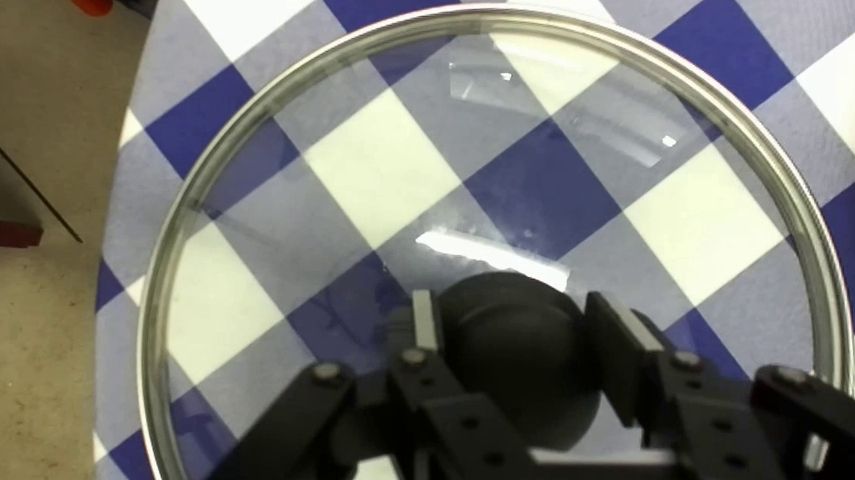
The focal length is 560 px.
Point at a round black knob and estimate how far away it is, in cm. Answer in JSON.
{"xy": [518, 355], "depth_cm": 15.0}
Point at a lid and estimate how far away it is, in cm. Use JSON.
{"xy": [391, 165], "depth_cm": 20.7}
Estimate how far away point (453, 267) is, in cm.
20.8
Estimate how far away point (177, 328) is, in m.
0.21
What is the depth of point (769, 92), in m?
0.21
